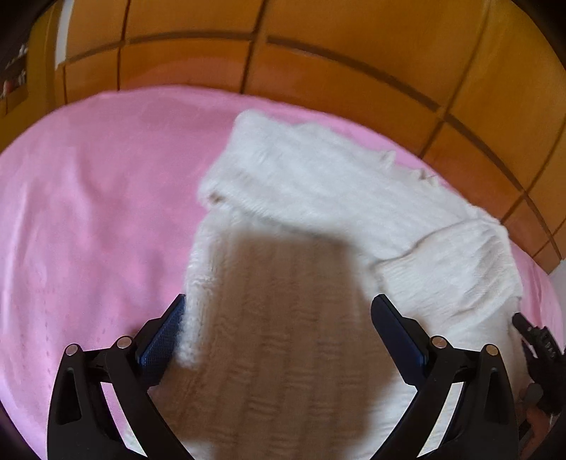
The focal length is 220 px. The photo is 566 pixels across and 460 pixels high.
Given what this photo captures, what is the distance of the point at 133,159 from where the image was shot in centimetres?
18.2

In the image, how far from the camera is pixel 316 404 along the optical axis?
0.322ft

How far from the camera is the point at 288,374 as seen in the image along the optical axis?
0.355 feet

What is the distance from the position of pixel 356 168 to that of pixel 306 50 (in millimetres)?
299

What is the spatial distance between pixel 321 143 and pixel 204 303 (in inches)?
7.87

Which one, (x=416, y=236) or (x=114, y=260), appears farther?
(x=416, y=236)

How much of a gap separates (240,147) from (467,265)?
0.28m

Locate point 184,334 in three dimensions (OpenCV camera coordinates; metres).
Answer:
(-0.056, 0.055, 0.104)

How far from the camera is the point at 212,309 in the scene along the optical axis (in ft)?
0.39

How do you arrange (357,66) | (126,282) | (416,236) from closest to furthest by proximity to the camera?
(126,282) < (416,236) < (357,66)

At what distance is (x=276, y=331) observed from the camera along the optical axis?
123 millimetres

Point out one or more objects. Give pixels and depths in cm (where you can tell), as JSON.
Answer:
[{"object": "white knitted sweater", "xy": [283, 318], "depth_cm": 12.9}, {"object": "pink bedspread", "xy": [88, 212]}]

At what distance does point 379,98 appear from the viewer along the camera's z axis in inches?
13.59

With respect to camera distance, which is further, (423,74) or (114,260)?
(423,74)

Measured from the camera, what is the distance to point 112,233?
13.3cm

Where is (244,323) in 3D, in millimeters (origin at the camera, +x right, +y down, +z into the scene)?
(-24, 52, 121)

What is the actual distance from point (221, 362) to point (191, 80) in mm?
547

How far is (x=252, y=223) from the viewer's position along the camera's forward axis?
16.4 cm
